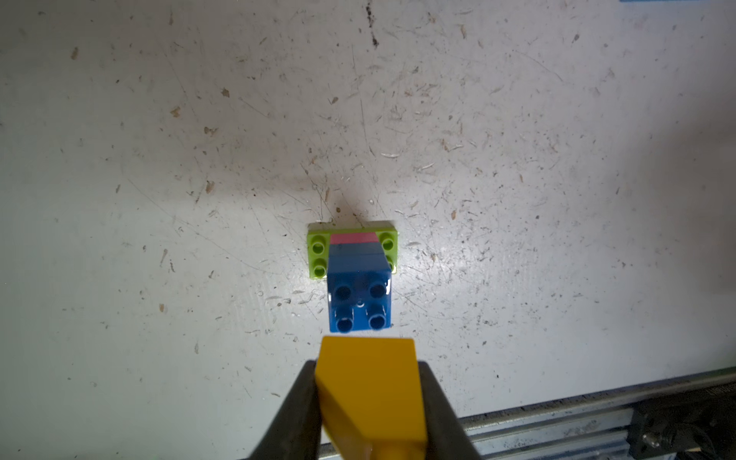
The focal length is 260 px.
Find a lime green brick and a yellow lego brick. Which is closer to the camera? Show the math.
Lime green brick: at (318, 237), depth ~ 17.5 cm
Yellow lego brick: at (366, 372), depth ~ 7.4 cm
Compare the depths: 7.4 < 17.5
Answer: yellow lego brick
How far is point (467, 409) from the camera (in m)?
0.247
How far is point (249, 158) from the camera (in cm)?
16.5
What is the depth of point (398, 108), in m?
0.166
